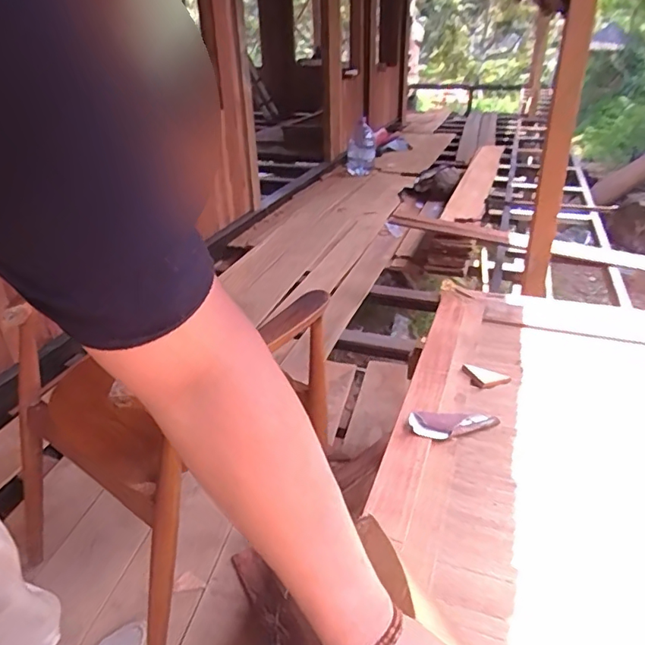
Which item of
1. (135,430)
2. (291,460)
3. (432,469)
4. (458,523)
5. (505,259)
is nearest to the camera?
(291,460)

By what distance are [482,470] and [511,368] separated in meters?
0.299

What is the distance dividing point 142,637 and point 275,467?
95.6 cm

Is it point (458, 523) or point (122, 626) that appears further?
point (122, 626)

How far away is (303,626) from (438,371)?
0.600 meters

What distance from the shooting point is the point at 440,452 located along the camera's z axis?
0.834 m

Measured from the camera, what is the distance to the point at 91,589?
1242mm

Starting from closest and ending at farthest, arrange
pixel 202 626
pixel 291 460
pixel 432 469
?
pixel 291 460 < pixel 432 469 < pixel 202 626

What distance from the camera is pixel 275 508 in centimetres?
32.1

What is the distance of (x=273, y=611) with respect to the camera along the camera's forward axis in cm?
109.4

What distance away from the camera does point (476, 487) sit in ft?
2.543

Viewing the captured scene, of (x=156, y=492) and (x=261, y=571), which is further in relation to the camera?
(x=261, y=571)

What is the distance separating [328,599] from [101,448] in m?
0.762

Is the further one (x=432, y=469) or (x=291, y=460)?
(x=432, y=469)

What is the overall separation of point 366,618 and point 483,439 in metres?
0.568

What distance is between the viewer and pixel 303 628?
1.056 metres

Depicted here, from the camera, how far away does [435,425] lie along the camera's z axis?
2.788 feet

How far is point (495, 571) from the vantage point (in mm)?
647

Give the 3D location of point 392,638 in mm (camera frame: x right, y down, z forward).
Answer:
(50, 223, 361)

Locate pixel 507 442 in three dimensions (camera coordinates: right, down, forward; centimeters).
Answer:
(31.0, 20.2, 85.6)

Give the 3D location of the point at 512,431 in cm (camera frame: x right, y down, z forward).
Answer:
(32.7, 18.7, 87.9)

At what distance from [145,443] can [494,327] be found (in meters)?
0.803

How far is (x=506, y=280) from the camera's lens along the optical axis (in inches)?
105.24
